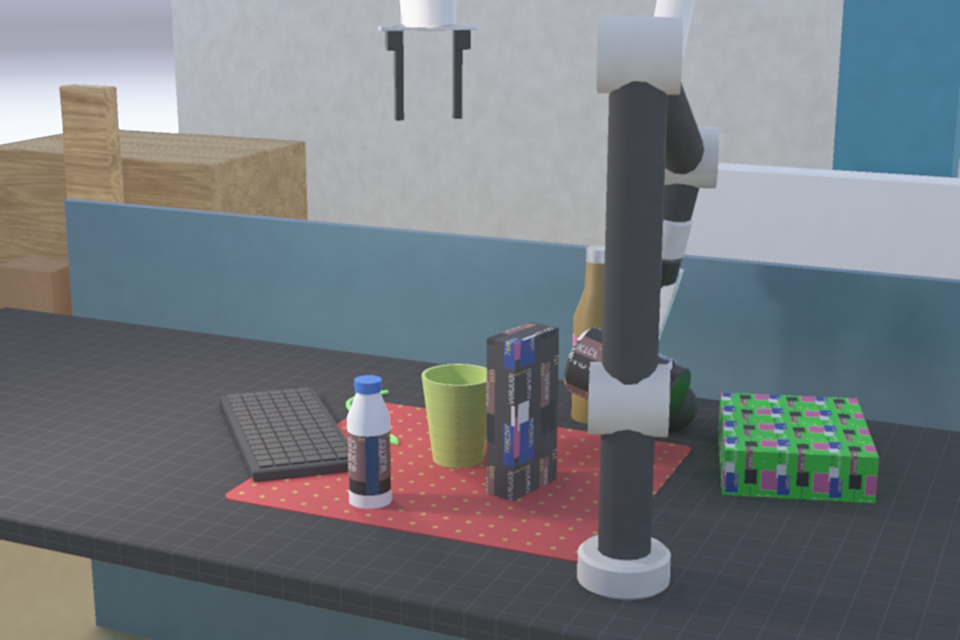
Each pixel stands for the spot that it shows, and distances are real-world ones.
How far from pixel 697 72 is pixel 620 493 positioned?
4.043m

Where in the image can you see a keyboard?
(285,434)

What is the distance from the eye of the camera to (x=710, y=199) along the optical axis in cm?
298.5

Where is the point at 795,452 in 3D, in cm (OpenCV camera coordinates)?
(35.8, 15.1, 161.1)

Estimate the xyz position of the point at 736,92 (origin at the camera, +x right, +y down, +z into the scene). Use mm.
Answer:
(927, -822, 5126)

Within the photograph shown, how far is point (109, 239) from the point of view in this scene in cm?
257.0

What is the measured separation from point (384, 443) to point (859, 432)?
22.19 inches

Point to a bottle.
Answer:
[369, 446]

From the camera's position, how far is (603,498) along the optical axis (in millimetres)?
1378

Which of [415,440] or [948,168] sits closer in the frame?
[415,440]

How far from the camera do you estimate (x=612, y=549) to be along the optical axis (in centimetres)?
138.1

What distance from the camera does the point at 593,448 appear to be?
178.0 centimetres

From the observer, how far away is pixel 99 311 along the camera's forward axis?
8.593 ft

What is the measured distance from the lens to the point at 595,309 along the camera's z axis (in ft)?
6.037

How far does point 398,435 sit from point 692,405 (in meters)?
0.380

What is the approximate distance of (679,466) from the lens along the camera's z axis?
5.657ft

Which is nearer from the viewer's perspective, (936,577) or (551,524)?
(936,577)

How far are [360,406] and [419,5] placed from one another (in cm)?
60.3

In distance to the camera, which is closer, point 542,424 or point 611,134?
point 611,134
